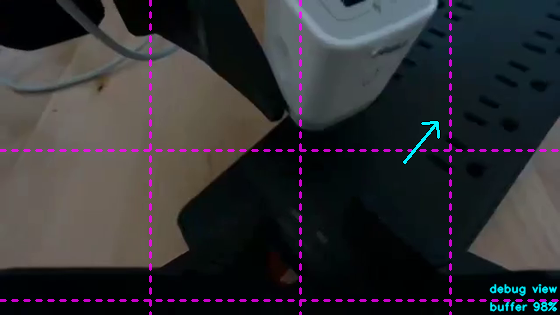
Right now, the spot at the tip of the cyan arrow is 6.8 centimetres from the gripper tips.
